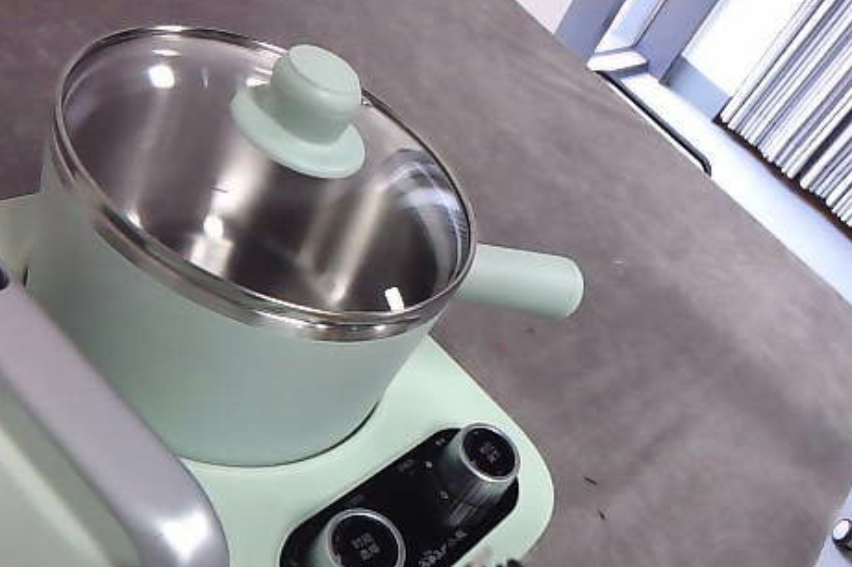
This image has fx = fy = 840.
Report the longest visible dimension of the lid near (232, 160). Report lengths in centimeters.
15.1 centimeters

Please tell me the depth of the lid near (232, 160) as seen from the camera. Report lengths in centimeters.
30.3 centimeters

